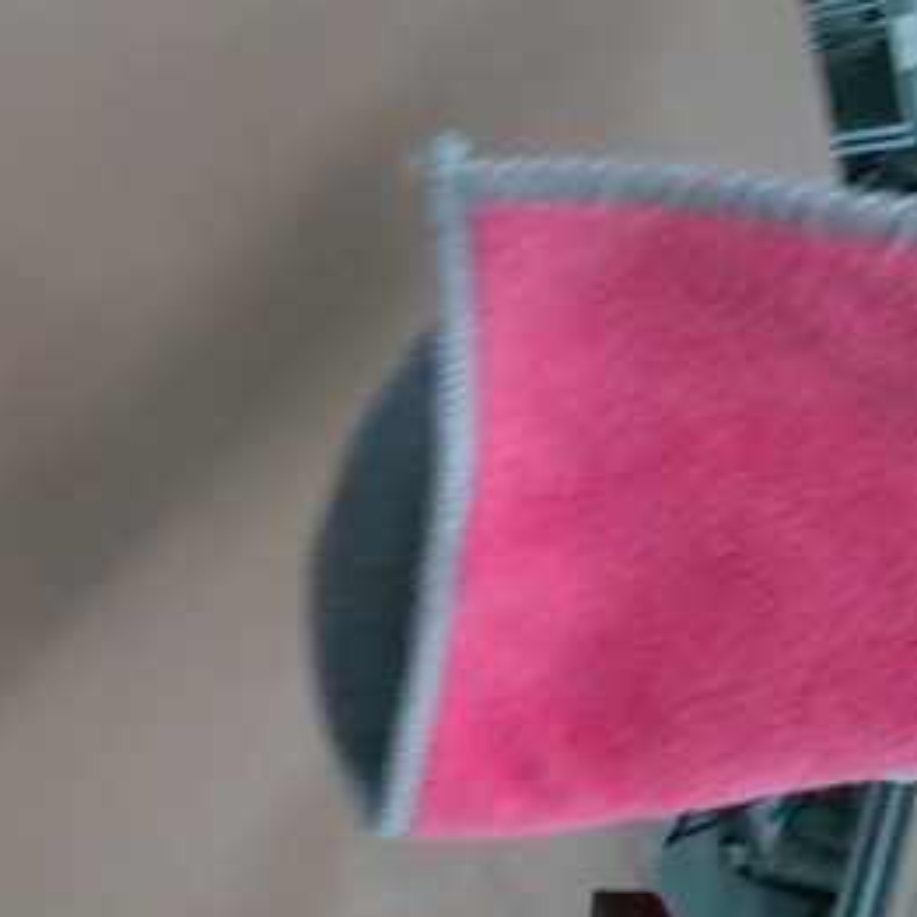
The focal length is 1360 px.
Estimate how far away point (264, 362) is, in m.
0.72
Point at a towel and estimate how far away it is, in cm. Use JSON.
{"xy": [754, 484], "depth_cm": 26.4}
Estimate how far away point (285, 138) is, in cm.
74.0
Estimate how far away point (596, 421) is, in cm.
27.3
